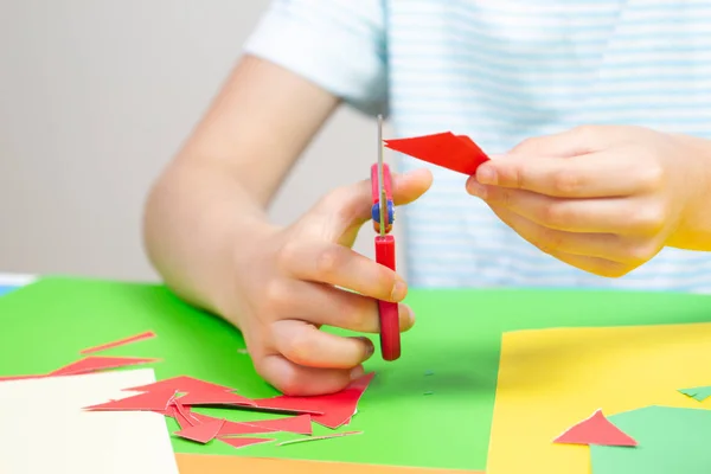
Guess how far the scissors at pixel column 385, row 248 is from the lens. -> About 35.4 centimeters from the camera.
